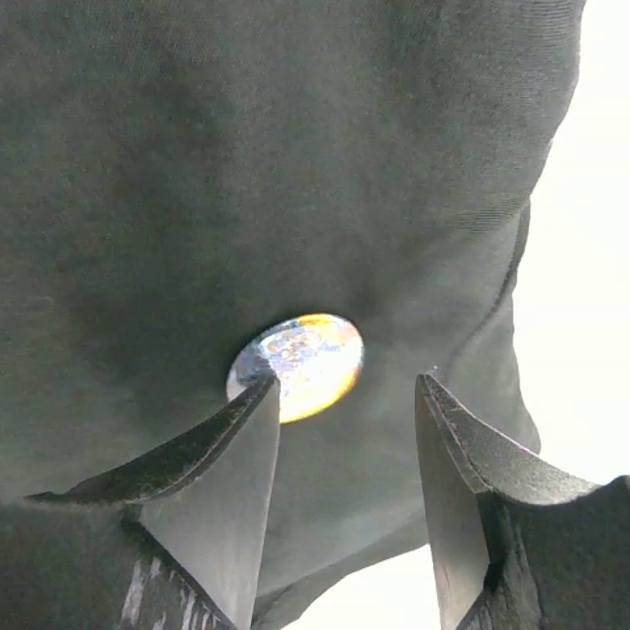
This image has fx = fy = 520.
How far must I push the gripper forward so the fingertips line up with the black cloth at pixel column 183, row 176? Answer: Around 1.3cm forward.
How far do the fingertips need to slide left or right to match up with the black cloth? Answer: That's 3.3cm left.
